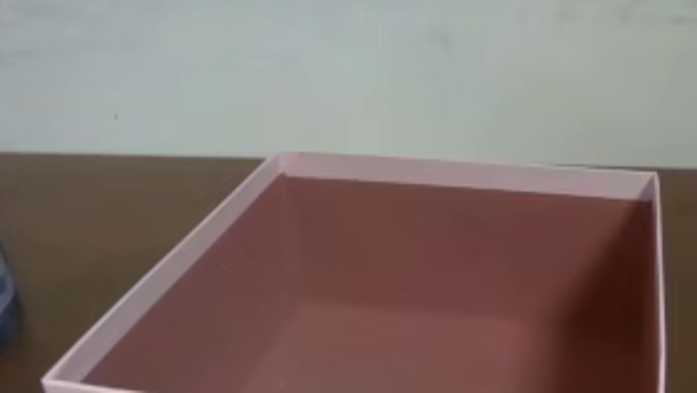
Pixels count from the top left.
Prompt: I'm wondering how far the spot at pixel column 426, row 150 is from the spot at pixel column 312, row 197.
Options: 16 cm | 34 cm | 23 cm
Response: 23 cm

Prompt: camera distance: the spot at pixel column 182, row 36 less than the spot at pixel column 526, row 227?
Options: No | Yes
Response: No

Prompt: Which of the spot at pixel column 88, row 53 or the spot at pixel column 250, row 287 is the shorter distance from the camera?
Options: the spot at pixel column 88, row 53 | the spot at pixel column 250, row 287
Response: the spot at pixel column 250, row 287

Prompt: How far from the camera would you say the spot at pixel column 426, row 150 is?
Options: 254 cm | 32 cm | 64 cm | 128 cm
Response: 64 cm

